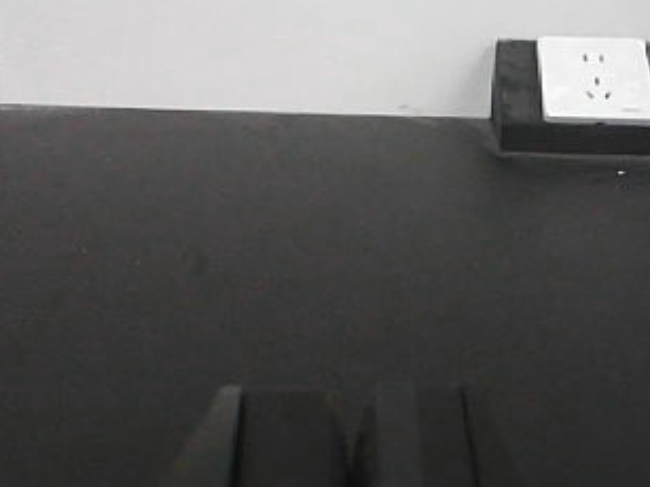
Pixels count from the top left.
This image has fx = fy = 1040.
Give me the range from the camera to the surface at (x=223, y=43). I need it in mm. Roughly is fine.
Answer: 837
How far does the camera sit from the surface at (x=452, y=282), in mm? Roughly is fine.
Answer: 571
Please identify which of the surface at (x=200, y=77) and the surface at (x=128, y=210) is nearest the camera.
Answer: surface at (x=128, y=210)
i need the depth for the surface at (x=598, y=159)
I need it in mm. Roughly is fine.
Answer: 749
